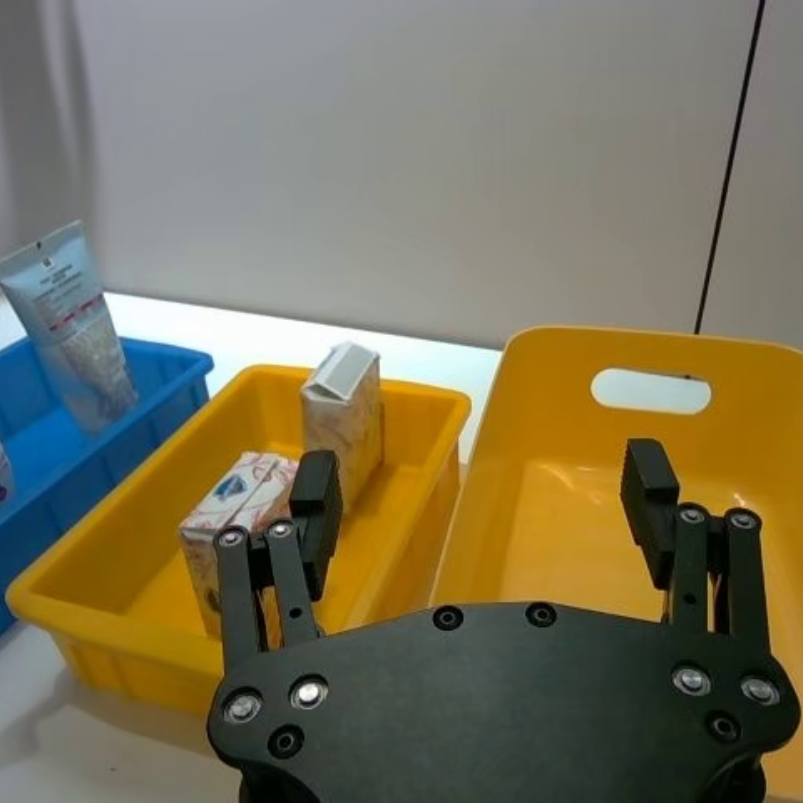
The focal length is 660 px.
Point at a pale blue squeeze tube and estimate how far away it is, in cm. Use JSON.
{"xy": [49, 280], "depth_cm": 44.2}
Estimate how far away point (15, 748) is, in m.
0.327
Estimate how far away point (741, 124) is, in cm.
51.2
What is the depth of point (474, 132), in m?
0.578
